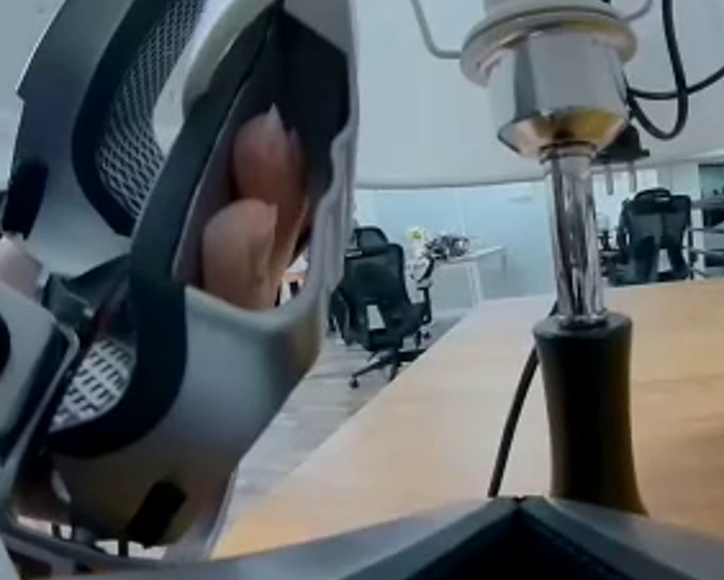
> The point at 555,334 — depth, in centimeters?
12.0 cm.
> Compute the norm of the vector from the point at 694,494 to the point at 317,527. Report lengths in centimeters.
24.9 cm.
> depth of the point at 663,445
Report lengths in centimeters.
20.4 cm.
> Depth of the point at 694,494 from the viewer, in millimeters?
149 mm.
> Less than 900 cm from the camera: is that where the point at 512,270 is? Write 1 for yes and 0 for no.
1
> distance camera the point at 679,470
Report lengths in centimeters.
17.3 cm.
